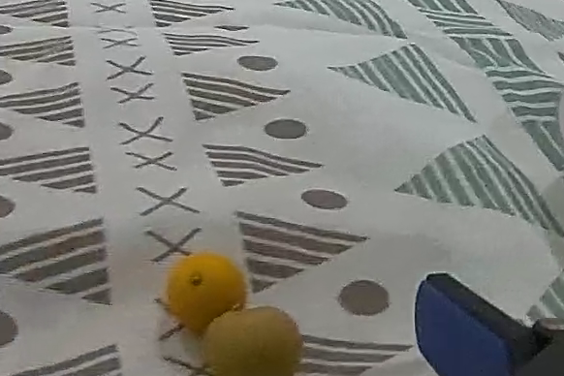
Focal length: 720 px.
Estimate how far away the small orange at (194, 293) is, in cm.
22.0
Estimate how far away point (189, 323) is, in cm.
20.8
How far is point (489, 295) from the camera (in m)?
0.243
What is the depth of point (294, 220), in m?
0.260
